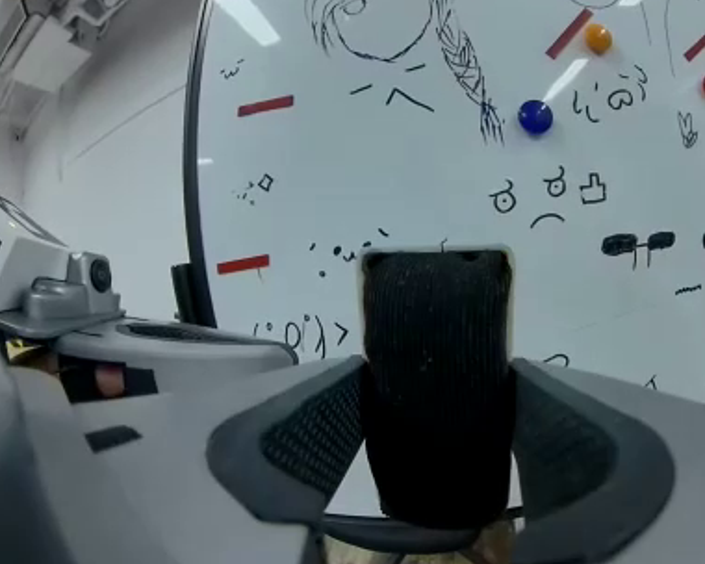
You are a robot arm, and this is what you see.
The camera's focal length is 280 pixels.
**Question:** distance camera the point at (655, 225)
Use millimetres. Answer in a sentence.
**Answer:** Seen from the camera, the point at (655, 225) lies at a depth of 146 mm.

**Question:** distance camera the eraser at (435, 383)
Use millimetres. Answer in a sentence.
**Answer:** Seen from the camera, the eraser at (435, 383) lies at a depth of 99 mm.

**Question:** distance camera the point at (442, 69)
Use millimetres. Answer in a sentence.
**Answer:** Seen from the camera, the point at (442, 69) lies at a depth of 184 mm.

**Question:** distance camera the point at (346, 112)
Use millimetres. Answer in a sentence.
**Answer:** Seen from the camera, the point at (346, 112) lies at a depth of 219 mm.

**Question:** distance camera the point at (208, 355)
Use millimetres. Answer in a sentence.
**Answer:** Seen from the camera, the point at (208, 355) lies at a depth of 121 mm.

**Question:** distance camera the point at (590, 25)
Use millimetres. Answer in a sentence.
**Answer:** Seen from the camera, the point at (590, 25) lies at a depth of 120 mm.

